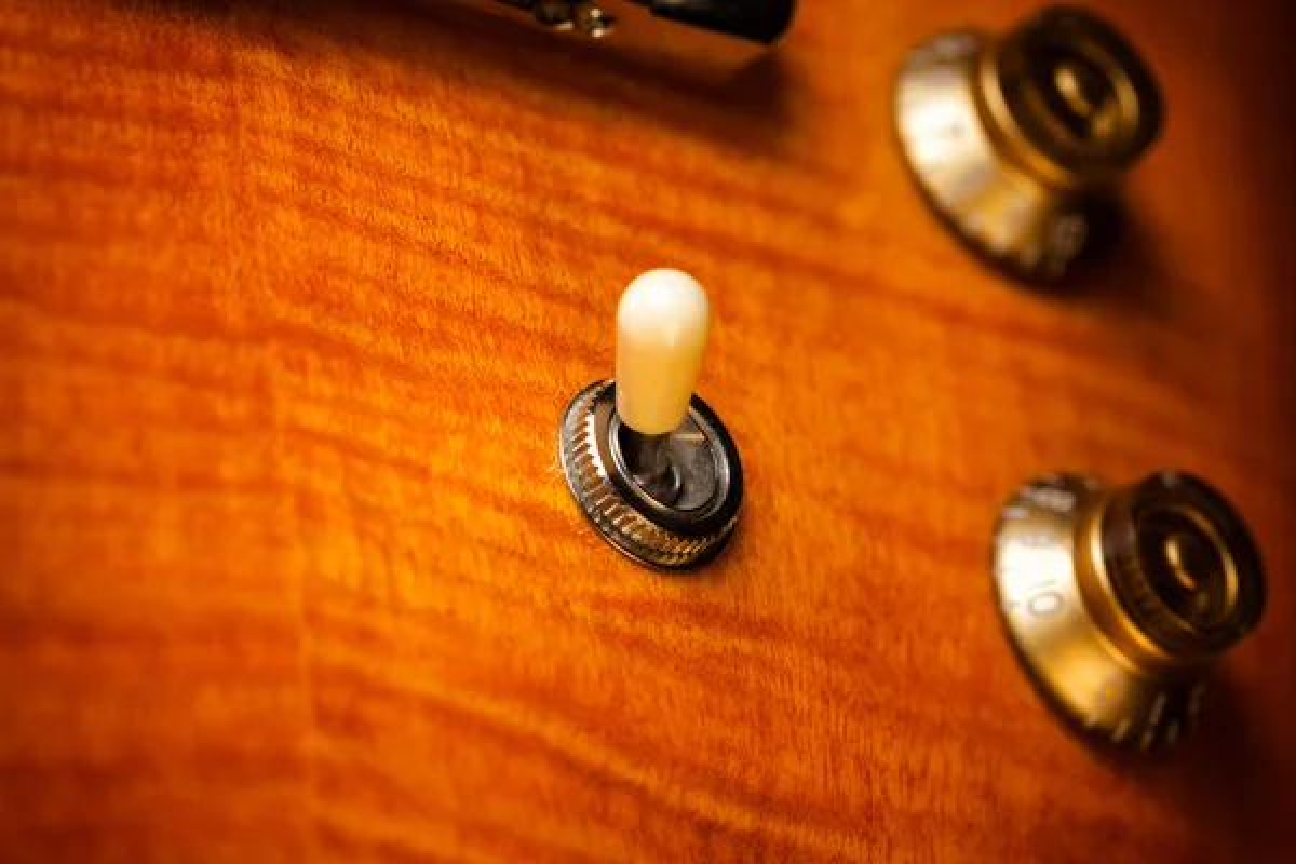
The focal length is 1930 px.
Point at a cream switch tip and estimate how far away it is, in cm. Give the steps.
Location: (659, 348)
Endpoints: (646, 433), (670, 271)
Size in pixels = sqrt((670 - 646)^2 + (433 - 271)^2) = 164 px
Actual size ≈ 1.2 cm
Distance from the camera = focal length * actual size / size in pixels = 1930 * 1.2 / 164 = 14.1 cm
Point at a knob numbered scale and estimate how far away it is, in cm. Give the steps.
Location: (1124, 597)
Endpoints: (1072, 476), (1182, 733)
Size in pixels = sqrt((1182 - 1072)^2 + (733 - 476)^2) = 280 px
Actual size ≈ 2.5 cm
Distance from the camera = focal length * actual size / size in pixels = 1930 * 2.5 / 280 = 17.2 cm
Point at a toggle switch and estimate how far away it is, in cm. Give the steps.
Location: (655, 435)
Endpoints: (651, 271), (659, 567)
Size in pixels = sqrt((659 - 651)^2 + (567 - 271)^2) = 296 px
Actual size ≈ 2.3 cm
Distance from the camera = focal length * actual size / size in pixels = 1930 * 2.3 / 296 = 15.0 cm
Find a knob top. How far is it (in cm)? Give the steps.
Location: (1184, 564)
Endpoints: (1139, 484), (1227, 646)
Size in pixels = sqrt((1227 - 1139)^2 + (646 - 484)^2) = 184 px
Actual size ≈ 1.6 cm
Distance from the camera = focal length * actual size / size in pixels = 1930 * 1.6 / 184 = 16.8 cm
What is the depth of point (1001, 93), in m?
0.189
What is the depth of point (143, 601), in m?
0.131
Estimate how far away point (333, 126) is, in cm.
15.3
